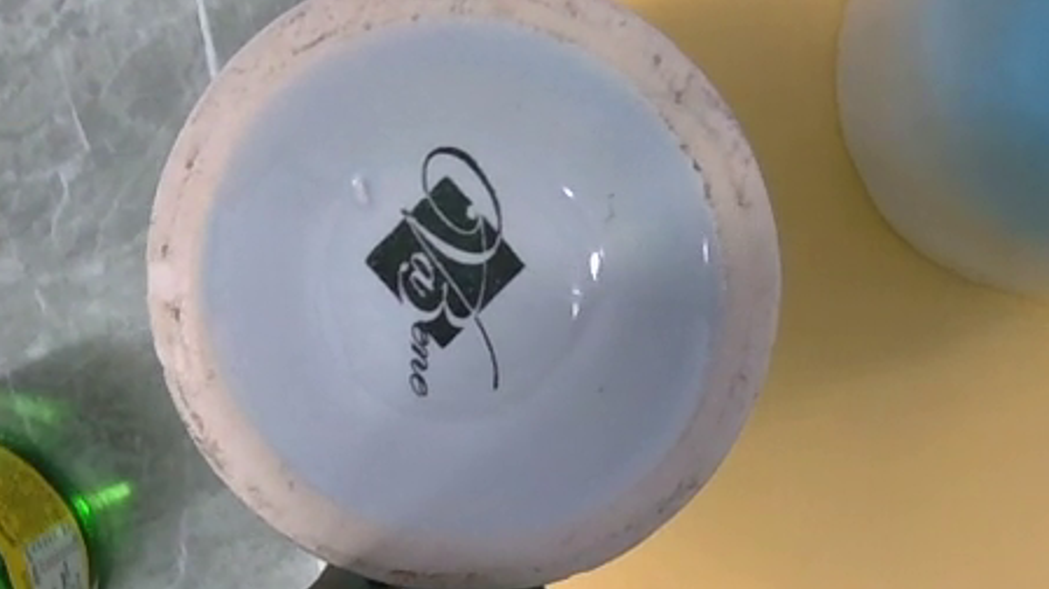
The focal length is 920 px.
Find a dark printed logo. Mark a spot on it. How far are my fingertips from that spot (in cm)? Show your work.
Where the fingertips would meet: at (439, 530), depth ≈ 14.9 cm
Dark printed logo: at (447, 262), depth ≈ 9.5 cm
Forward = object depth − fingertip depth = 9.5 − 14.9 = -5.4 cm
Right of the fingertips ≈ 0.3 cm
Down from the fingertips ≈ -3.4 cm
Distance = √(forward² + right² + down²) = √((-5.4)² + 0.3² + (-3.4)²) = 6.4 cm
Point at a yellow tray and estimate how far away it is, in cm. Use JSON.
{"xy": [952, 515], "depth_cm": 19.2}
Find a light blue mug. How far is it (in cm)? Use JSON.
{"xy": [1024, 33], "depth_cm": 10.8}
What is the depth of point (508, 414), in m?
0.10
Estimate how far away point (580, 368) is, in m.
0.10
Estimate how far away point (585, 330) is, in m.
0.10
